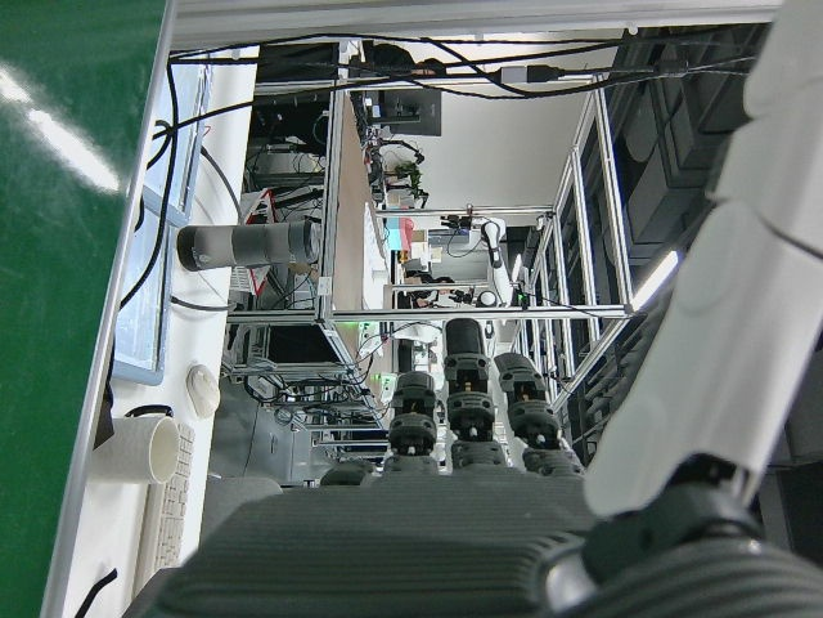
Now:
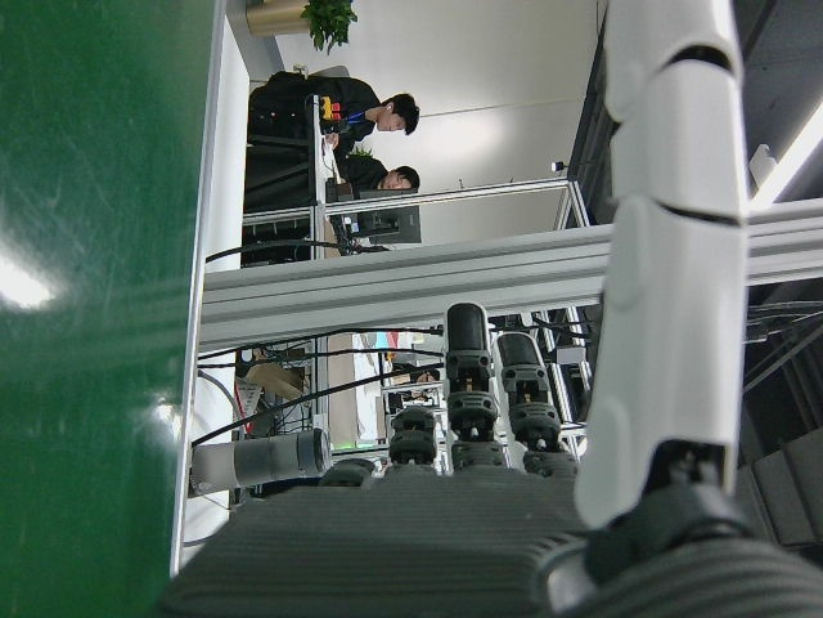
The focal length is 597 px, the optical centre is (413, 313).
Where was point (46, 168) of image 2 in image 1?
out of view
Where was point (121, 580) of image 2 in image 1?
[112, 41]
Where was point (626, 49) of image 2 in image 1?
moved
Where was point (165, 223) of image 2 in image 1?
out of view
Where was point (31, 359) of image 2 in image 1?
out of view
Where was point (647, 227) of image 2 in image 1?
moved
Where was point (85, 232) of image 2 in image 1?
out of view
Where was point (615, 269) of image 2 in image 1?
moved
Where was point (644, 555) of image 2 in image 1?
on the gripper
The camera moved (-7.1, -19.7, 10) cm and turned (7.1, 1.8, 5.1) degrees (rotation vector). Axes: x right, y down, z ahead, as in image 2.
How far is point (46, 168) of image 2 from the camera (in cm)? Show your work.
Same point in image 1: out of view, so can't triangulate
Depth ≈ 22.2 cm
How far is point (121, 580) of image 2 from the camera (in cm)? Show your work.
Same point in image 1: (112, 41)
Lens distortion: small
With the camera's turn undone = (112, 41) rotated by (-7.1, -1.8, -5.1) degrees = (83, 149)
Disparity in y = 149 - 580 = -431 px
Pixels from centre = 149 - 313 = -164 px
Depth = (focal length · move down - pixels from centre · move ahead) / disparity = (597 · (-19.7) - (-164) · 10) / (-431) = (-11760.9 - (-1640)) / (-431) = -10120.9 / (-431) = 23.5 cm
